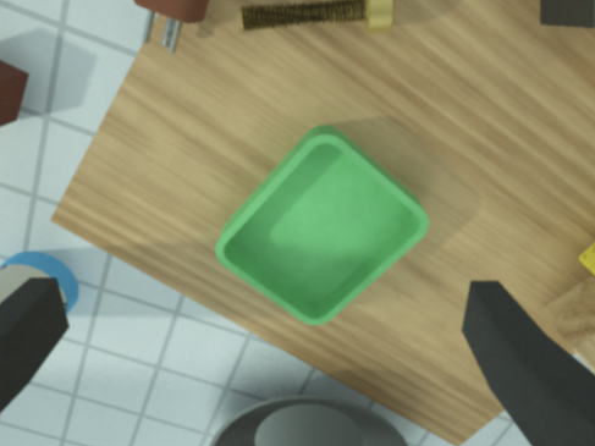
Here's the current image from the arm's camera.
How far does the bolt located at (345,9) sit from the tray located at (321,227)? Answer: Roughly 120 millimetres
How far does the spot at (89,143) sit from the spot at (370,81)? Answer: Roughly 158 millimetres
How far does the spot at (53,126) sit from the spot at (358,12)? Answer: Roughly 174 millimetres
How far does the spot at (319,65) sit from the spot at (511,196)? Answer: Roughly 132 millimetres
Can you tell if the tray located at (321,227) is more than 100 millimetres away from the camera? Answer: Yes
